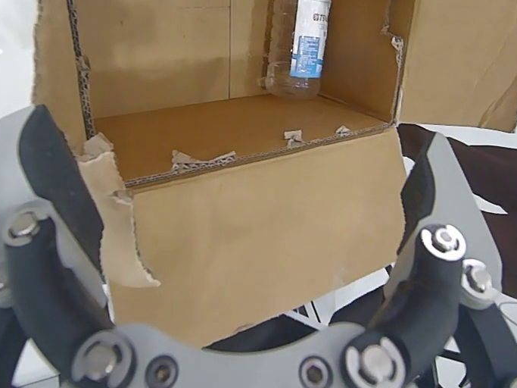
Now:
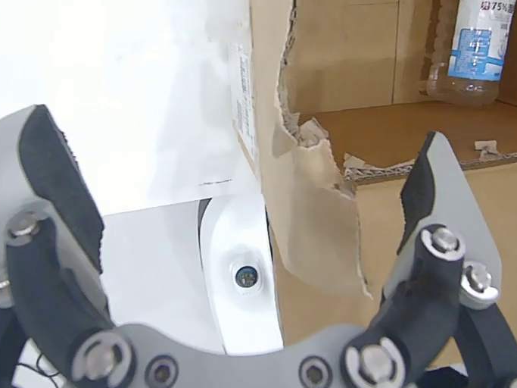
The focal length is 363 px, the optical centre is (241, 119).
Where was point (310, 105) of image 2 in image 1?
[152, 102]
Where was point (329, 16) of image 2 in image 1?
[166, 18]
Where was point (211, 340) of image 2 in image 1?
hidden
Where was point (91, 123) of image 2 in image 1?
out of view
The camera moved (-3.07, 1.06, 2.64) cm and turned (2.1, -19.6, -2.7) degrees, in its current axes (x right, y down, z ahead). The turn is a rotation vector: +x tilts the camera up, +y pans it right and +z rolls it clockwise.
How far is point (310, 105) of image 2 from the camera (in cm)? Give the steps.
In image 1: (152, 102)
Lens distortion: small
Corrected for the turn = (152, 102) rotated by (-2.1, 19.6, 2.7) degrees = (279, 115)
Parallax in x = 279 - 310 = -31 px
Pixels from centre = 279 - 241 = 38 px
Depth = (focal length × move right - pixels from centre × move ahead) / parallax = (363 × (-3.07) - 38 × 2.64) / (-31) = (-1114.41 - 100.32) / (-31) = -1214.73 / (-31) = 39.2 cm
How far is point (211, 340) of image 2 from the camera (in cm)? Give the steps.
In image 1: hidden, so can't triangulate
Depth ≈ 118.8 cm
